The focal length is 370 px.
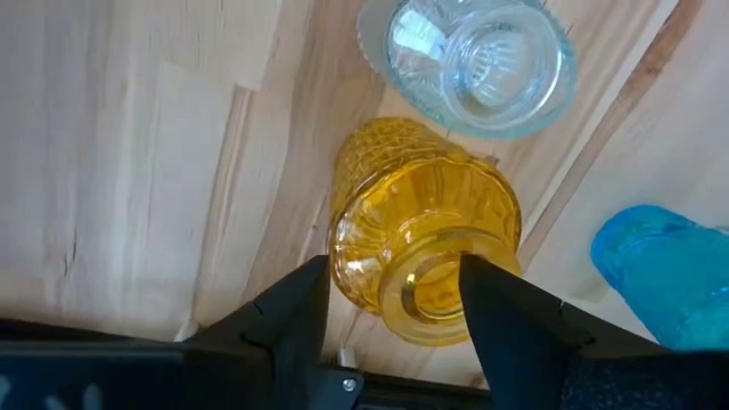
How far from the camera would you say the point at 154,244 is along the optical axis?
0.203m

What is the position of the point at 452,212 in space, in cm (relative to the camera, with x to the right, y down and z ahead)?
(2.7, 0.1, 11.5)

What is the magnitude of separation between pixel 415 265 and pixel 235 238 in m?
0.133

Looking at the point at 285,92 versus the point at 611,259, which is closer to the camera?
the point at 285,92

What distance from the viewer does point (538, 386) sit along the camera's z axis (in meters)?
0.068

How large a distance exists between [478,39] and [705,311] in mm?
174

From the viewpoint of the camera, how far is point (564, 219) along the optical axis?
0.231 metres

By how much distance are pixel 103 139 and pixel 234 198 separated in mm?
65

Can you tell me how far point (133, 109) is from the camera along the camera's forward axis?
0.556 feet

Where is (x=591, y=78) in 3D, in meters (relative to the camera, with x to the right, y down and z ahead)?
(0.117, -0.068, 0.190)

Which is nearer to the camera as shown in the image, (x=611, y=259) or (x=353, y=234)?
(x=353, y=234)

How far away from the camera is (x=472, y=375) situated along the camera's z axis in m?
0.293

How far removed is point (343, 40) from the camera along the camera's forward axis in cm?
16.7

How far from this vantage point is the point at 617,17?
0.583 ft

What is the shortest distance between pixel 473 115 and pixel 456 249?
0.133 ft

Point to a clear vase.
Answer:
(478, 62)

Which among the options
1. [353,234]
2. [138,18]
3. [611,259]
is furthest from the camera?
[611,259]

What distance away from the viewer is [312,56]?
6.65 inches
